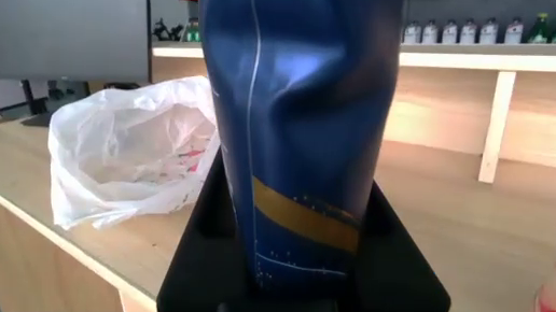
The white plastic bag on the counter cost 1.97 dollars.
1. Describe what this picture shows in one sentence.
A shiny dark blue package is close to the camera at a black gripper, above a light wooden counter with an open white plastic bag on the left and a row of small bottles on a shelf behind.
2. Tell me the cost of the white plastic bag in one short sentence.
The white plastic bag cost 1.97 dollars.
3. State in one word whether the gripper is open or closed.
Closed
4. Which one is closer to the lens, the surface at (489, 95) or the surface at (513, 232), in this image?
the surface at (513, 232)
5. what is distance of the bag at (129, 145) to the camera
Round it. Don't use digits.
sixty centimetres
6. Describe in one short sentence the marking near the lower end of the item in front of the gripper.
It has a gold-coloured diagonal band across it.
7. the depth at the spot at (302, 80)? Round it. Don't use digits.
five centimetres
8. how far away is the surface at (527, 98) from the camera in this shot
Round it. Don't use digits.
fifty-two centimetres
